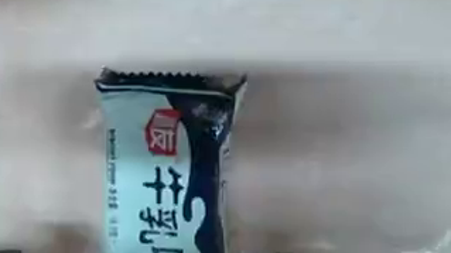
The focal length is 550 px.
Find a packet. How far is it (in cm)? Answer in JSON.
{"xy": [168, 123], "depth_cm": 17.0}
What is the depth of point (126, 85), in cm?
17.7
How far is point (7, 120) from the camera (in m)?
0.194
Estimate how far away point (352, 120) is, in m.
0.184
